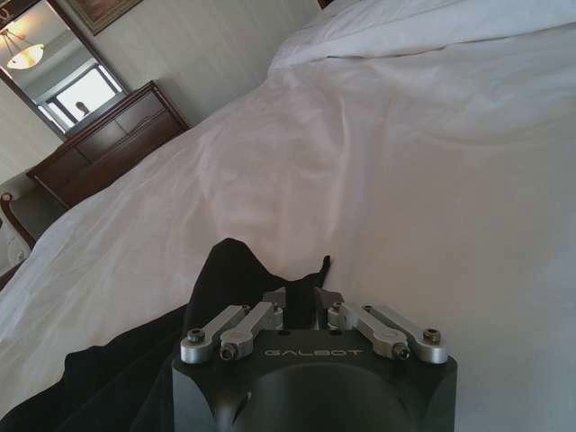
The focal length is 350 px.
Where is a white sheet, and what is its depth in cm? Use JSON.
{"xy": [420, 168], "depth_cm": 29.4}
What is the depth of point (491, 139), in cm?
27.0
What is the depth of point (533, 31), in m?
0.370
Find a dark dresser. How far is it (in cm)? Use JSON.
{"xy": [142, 121], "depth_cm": 265.3}
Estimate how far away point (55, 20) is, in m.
2.648
